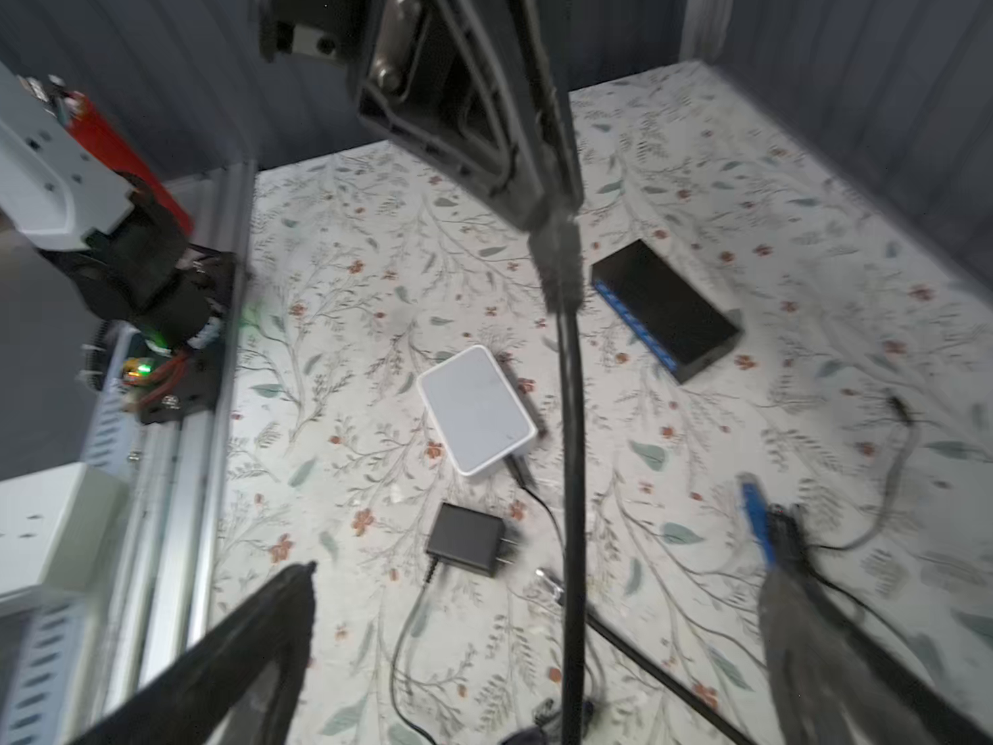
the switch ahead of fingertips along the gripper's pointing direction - 32cm
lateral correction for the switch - Right: 12cm
